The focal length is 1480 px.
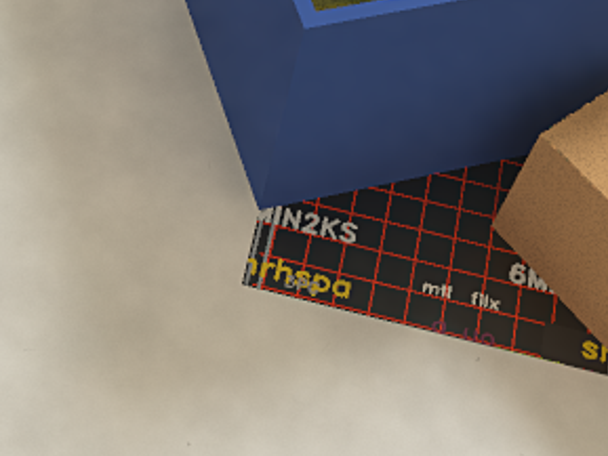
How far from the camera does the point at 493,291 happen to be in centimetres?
83.0

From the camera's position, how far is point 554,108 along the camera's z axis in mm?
836

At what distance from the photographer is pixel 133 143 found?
842 millimetres

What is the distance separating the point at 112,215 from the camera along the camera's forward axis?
81.7 cm

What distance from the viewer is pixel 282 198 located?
829 millimetres

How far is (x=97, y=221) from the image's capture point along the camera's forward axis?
814 mm
